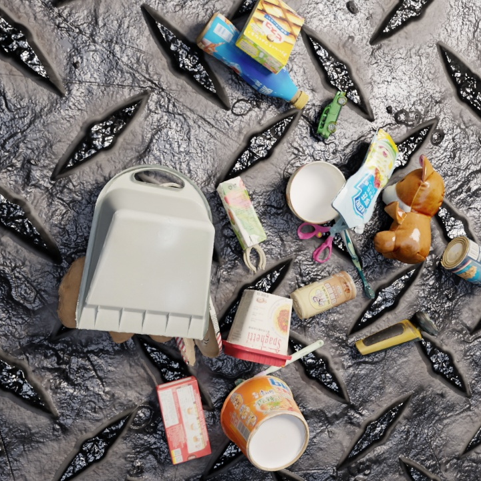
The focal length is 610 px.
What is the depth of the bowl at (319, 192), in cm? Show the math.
Edge pixels: (316, 161), (316, 224)
True size across the view ≈ 11.7 cm
Size in the image = 224 - 161 = 63 px
Depth = focal length * true size / size in the image = 610 * 11.7 / 63 = 113.3 cm
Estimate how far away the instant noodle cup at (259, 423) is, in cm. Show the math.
Edge pixels: (235, 386), (300, 457)
True size across the view ≈ 17.6 cm
Size in the image = sqrt((300 - 235)^2 + (457 - 386)^2) = 96 px
Depth = focal length * true size / size in the image = 610 * 17.6 / 96 = 111.8 cm
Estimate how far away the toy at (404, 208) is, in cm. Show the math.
Edge pixels: (422, 154), (394, 259)
True size across the view ≈ 20.6 cm
Size in the image = sqrt((422 - 394)^2 + (259 - 154)^2) = 109 px
Depth = focal length * true size / size in the image = 610 * 20.6 / 109 = 115.3 cm
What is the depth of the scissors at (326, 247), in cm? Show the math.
Edge pixels: (304, 239), (341, 215)
True size across the view ≈ 8.4 cm
Size in the image = sqrt((341 - 304)^2 + (239 - 215)^2) = 44 px
Depth = focal length * true size / size in the image = 610 * 8.4 / 44 = 116.5 cm
